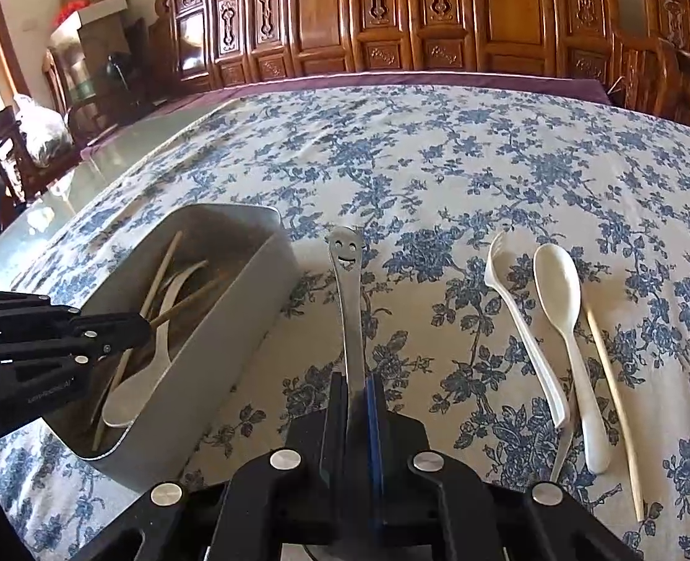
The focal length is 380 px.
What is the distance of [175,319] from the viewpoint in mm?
266

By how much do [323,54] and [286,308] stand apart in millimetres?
1339

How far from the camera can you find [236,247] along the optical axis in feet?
1.04

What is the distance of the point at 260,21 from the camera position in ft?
4.28

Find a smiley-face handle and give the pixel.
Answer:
(349,277)

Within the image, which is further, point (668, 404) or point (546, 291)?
point (546, 291)

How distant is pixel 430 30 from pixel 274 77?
0.68m

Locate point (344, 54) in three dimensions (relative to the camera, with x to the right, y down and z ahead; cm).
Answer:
(-0.7, -84.0, 124.3)

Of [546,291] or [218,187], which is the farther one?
[218,187]

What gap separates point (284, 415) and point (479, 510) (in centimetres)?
16.3

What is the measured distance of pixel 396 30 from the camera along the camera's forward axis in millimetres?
1117

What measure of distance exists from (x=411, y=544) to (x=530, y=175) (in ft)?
1.22

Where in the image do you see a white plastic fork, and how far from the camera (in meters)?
(525, 333), 0.216 meters

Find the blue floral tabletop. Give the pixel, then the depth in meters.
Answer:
[482,172], 0.364 meters

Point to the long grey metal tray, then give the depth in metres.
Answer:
(228, 321), 0.216 metres

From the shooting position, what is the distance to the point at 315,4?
1176mm

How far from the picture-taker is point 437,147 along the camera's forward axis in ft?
1.38

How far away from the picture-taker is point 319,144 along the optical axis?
0.48 m

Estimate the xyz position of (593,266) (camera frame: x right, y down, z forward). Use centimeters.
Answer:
(18.8, -1.2, 24.6)

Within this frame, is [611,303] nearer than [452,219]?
Yes

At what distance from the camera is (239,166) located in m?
0.47

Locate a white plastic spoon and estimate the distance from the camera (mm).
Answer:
(154,364), 235 mm
